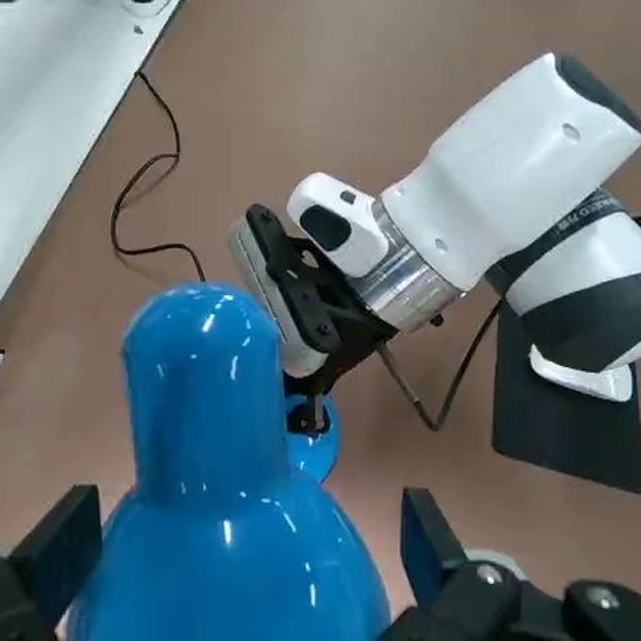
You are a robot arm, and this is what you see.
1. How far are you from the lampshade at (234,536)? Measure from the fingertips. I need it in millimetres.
The lampshade at (234,536) is 15 millimetres away.
